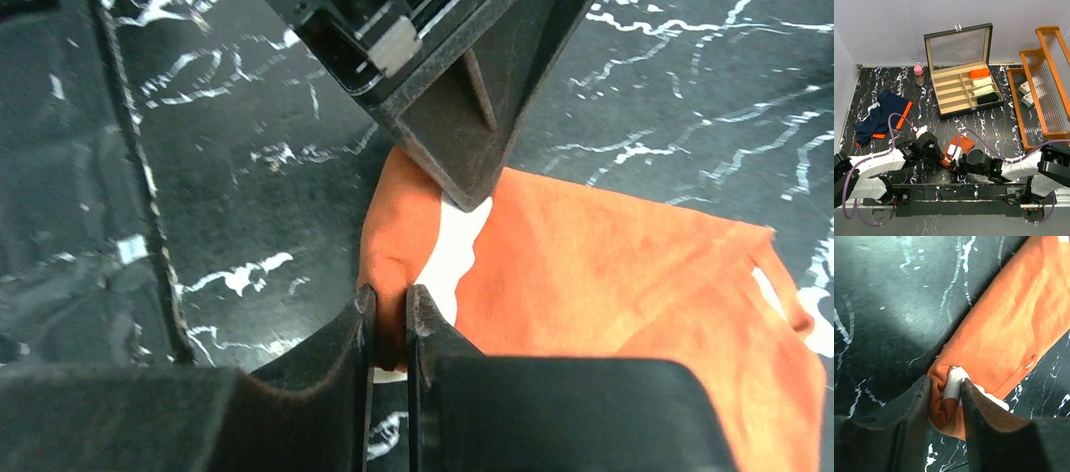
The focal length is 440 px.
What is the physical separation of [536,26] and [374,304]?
88 mm

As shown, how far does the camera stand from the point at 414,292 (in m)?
0.135

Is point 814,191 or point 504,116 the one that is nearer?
point 504,116

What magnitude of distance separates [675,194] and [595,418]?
192 mm

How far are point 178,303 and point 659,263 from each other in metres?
0.188

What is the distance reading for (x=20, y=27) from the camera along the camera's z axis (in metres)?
0.188

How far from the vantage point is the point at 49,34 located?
7.39 inches

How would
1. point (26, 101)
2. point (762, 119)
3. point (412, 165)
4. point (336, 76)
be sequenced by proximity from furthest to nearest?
point (762, 119) > point (26, 101) > point (412, 165) > point (336, 76)

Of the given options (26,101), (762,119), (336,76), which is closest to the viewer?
(336,76)

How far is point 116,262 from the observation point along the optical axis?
6.63 inches

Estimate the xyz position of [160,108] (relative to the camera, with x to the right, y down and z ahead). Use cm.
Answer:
(-10.7, -5.3, 18.2)

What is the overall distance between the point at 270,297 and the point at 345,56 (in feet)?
0.348

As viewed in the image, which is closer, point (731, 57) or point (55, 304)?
point (55, 304)

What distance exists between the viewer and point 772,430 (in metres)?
0.160

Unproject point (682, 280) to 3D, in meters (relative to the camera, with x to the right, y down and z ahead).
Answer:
(0.105, 0.018, 0.172)

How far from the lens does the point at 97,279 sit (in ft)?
0.546

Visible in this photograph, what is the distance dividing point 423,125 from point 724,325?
145 millimetres

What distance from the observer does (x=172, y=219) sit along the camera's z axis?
0.565ft

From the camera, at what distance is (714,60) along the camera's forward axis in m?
0.208

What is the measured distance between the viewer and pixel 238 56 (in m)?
0.189

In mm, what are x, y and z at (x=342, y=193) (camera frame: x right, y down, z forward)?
(-30, -17, 180)

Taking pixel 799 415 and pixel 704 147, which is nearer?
pixel 799 415

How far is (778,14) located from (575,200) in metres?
0.153
